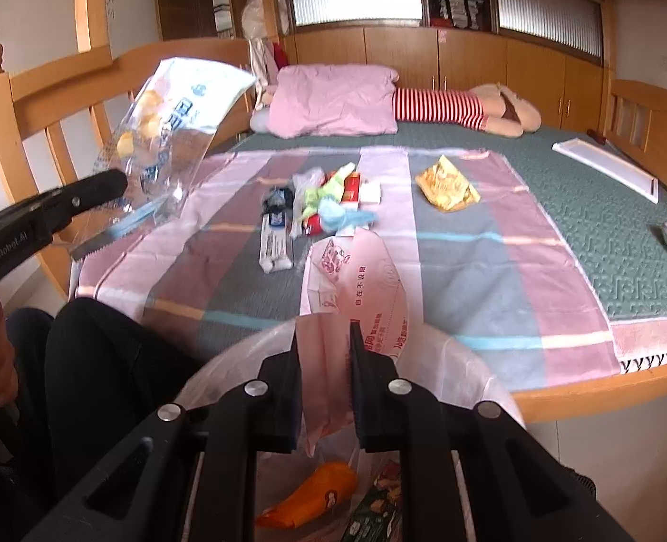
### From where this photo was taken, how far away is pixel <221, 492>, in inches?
1.6 inches or so.

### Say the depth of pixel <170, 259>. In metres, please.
Approximately 0.466 metres.

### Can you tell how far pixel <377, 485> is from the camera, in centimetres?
Maybe 25.5 centimetres.

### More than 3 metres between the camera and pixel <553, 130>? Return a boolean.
False

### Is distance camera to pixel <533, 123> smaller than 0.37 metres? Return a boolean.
False

